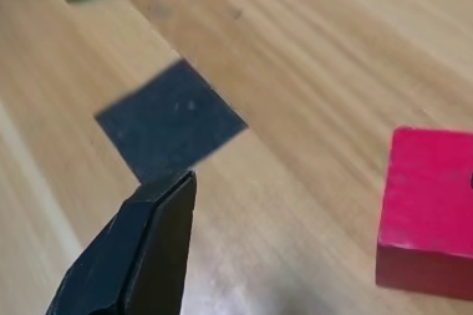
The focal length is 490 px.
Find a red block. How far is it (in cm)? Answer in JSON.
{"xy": [432, 253], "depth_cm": 12.4}
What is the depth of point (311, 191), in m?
0.182
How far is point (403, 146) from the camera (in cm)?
13.9
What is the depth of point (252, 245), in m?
0.174
